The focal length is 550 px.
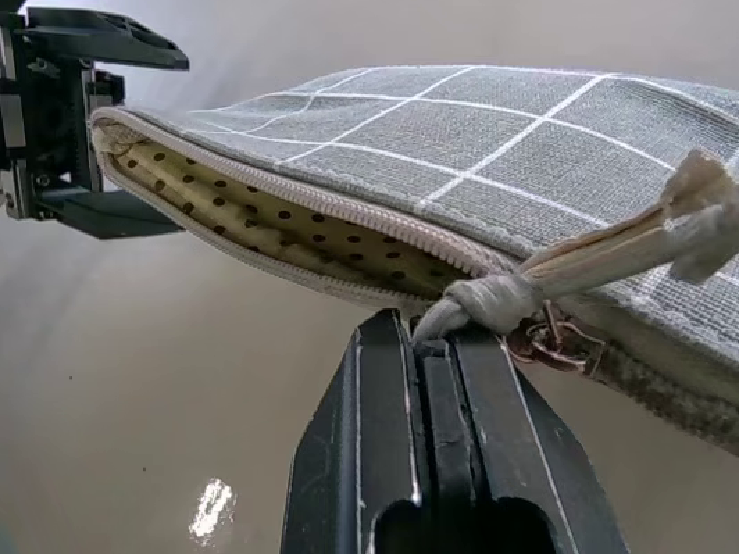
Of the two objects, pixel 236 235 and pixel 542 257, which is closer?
pixel 542 257

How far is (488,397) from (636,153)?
0.260 feet

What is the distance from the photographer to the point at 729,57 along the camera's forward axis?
167 millimetres

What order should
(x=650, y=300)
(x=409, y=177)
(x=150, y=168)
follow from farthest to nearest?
(x=150, y=168)
(x=409, y=177)
(x=650, y=300)

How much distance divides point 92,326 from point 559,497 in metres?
0.264

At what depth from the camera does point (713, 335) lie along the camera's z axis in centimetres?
7.5

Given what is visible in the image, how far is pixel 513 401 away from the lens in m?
0.067

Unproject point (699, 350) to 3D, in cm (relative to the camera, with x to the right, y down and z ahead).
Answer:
(4.5, 1.0, 7.5)

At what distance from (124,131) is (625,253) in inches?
5.11

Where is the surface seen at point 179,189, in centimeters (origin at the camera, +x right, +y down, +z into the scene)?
(-4.9, -2.3, 14.1)

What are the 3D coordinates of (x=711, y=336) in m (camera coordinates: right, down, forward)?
(0.046, 0.008, 0.075)

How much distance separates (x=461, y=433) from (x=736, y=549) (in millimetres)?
91

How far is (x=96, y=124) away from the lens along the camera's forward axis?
152 mm

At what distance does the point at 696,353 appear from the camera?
0.247 ft

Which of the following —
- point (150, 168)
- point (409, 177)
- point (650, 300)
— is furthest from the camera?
point (150, 168)

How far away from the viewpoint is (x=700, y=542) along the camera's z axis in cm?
11.6

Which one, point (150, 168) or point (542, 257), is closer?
point (542, 257)

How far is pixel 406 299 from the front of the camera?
10.4 cm

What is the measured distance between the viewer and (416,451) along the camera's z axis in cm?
6.2

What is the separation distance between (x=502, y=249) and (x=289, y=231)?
0.160 ft

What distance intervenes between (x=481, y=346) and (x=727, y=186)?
0.036 meters

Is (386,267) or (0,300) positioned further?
(0,300)

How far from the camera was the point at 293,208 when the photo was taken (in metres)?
0.114
